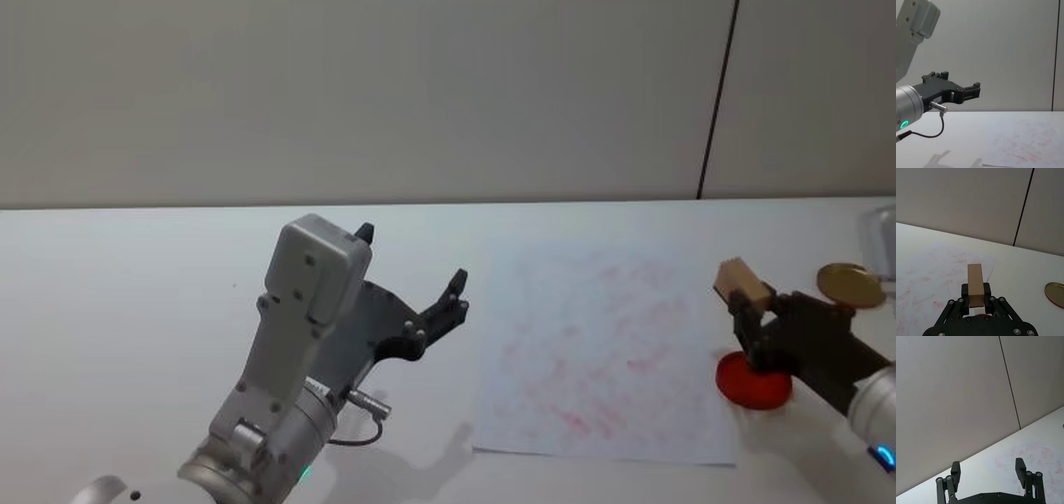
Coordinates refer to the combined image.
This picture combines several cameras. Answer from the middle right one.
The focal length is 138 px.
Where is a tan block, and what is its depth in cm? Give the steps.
Location: (975, 284)
Edge pixels: (974, 264), (977, 307)
Size in the image = √((977 − 974)² + (307 − 264)²) = 43 px
Physical size ≈ 5.2 cm
Depth = focal length × physical size ÷ size in the image = 138 × 5.2 ÷ 43 = 16.7 cm
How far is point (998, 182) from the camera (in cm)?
35.8
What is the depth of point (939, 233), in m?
0.48
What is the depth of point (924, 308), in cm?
25.0
